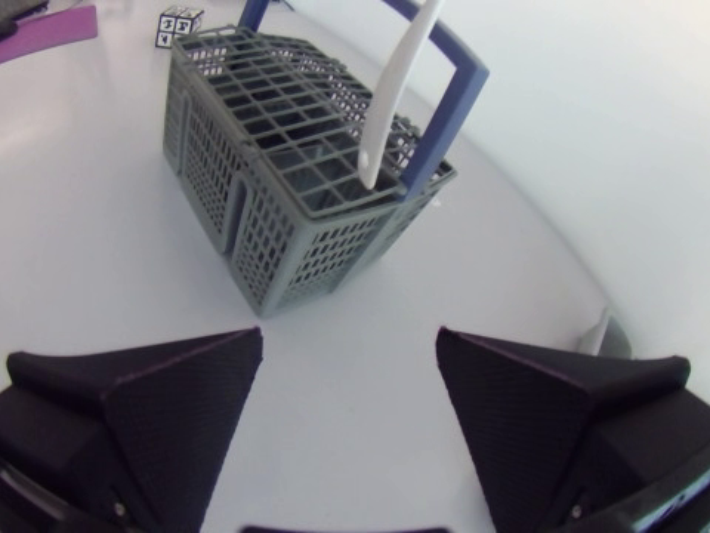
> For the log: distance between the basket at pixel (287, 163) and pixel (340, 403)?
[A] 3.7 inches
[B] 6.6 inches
B
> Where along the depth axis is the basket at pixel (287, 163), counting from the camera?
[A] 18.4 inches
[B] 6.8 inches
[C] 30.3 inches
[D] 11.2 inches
B
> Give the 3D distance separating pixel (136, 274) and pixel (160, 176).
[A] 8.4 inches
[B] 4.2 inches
B
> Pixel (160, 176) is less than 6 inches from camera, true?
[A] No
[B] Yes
A
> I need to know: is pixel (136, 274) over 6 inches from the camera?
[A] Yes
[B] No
A
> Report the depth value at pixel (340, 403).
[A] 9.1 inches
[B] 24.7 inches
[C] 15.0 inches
A
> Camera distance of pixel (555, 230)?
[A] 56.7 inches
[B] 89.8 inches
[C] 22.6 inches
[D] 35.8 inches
C
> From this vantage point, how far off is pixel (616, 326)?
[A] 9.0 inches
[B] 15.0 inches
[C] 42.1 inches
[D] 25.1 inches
B
